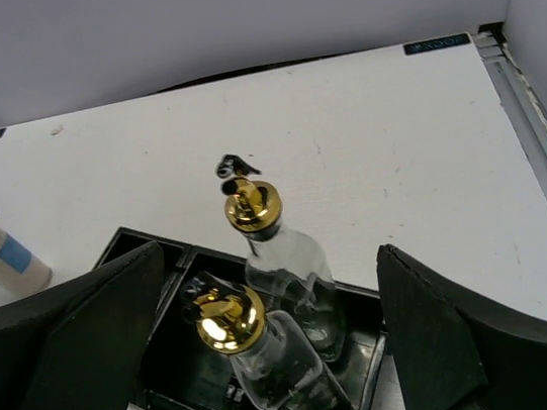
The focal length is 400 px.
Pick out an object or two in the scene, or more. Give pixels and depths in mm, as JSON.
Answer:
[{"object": "bottles", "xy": [267, 360], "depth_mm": 233}]

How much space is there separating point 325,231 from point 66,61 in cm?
63.6

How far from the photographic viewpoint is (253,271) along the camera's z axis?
288 mm

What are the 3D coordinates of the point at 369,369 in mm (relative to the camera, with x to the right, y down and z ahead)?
(85, 146, 345)

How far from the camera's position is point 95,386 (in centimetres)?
9.7

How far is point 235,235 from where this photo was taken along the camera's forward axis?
563 millimetres

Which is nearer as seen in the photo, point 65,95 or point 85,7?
point 85,7

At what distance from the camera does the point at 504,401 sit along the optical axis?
0.062 m

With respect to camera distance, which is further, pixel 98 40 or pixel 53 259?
pixel 98 40

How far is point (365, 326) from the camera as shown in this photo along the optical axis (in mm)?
426

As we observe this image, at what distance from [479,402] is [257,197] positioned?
6.99 inches

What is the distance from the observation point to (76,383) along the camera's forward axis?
0.088 meters

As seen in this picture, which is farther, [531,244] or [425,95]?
[425,95]

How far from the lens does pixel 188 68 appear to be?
2.666 feet

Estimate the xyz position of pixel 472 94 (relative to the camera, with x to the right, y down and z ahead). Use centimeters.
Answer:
(30.6, -17.0, 59.6)

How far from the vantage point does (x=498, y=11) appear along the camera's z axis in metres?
0.659

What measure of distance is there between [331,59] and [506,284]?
0.500m

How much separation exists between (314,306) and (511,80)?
0.553m
